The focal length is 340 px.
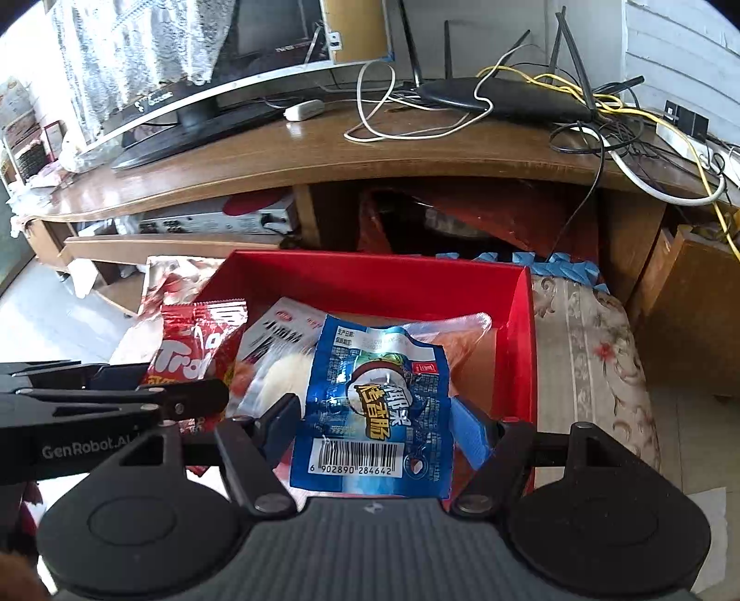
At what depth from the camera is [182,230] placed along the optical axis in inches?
18.17

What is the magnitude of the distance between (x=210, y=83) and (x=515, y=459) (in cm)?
66.3

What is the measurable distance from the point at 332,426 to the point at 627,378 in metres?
0.264

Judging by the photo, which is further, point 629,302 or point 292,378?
point 629,302

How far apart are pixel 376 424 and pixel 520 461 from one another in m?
0.072

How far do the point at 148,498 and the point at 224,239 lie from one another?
390 mm

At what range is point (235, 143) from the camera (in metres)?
0.435

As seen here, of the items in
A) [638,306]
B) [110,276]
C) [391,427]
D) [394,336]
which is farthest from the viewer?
[110,276]

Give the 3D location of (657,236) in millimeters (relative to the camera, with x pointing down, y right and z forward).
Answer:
(-108, 357, 312)

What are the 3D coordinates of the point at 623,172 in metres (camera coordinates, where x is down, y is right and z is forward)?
(-0.142, 0.239, 0.241)

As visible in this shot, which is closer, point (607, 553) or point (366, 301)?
point (607, 553)

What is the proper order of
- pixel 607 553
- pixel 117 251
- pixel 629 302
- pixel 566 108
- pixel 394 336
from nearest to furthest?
1. pixel 607 553
2. pixel 394 336
3. pixel 566 108
4. pixel 629 302
5. pixel 117 251

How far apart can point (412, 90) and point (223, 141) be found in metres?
0.308

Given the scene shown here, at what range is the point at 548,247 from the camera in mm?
379

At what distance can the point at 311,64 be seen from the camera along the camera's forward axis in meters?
0.404

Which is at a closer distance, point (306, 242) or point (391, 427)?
point (391, 427)

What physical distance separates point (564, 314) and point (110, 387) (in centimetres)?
37.1

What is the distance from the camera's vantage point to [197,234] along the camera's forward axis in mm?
414

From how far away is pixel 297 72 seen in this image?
41.8cm

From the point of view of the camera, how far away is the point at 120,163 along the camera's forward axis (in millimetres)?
560

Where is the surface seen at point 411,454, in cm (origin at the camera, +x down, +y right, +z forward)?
(5.1, 1.5, 12.8)

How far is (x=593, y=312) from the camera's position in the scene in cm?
29.2

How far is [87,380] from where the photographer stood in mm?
143
